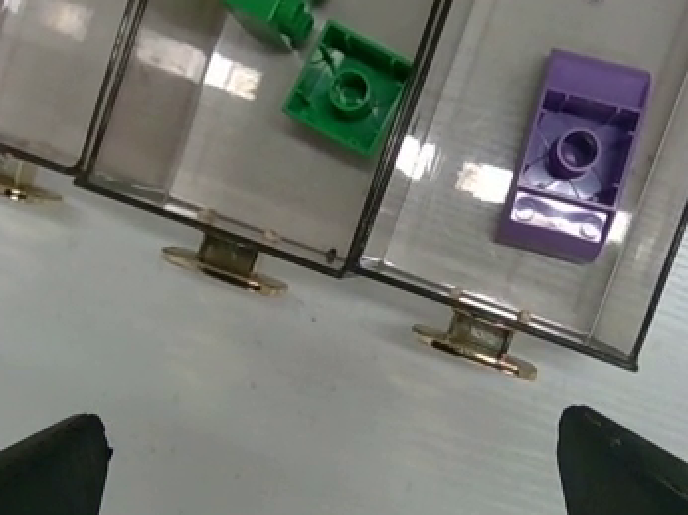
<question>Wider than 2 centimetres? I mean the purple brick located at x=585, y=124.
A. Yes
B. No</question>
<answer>A</answer>
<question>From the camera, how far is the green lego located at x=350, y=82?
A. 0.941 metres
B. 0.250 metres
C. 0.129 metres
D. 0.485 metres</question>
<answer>B</answer>
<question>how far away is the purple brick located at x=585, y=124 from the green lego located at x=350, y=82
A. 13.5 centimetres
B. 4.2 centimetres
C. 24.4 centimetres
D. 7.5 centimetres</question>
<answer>D</answer>
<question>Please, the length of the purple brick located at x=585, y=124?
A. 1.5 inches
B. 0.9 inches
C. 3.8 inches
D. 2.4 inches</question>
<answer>D</answer>
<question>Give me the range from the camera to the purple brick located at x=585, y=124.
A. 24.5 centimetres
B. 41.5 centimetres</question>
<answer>A</answer>
